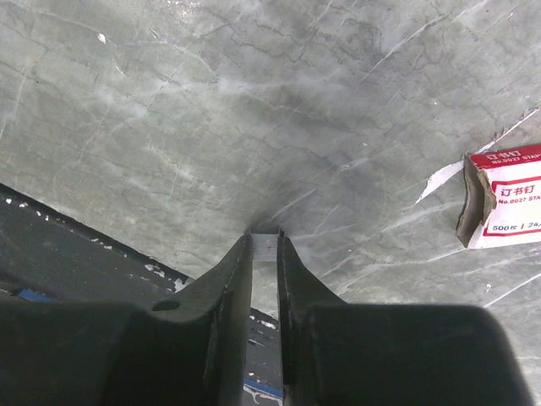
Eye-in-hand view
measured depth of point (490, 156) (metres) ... 0.115
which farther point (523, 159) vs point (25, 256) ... point (25, 256)
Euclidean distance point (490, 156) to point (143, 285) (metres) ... 0.164
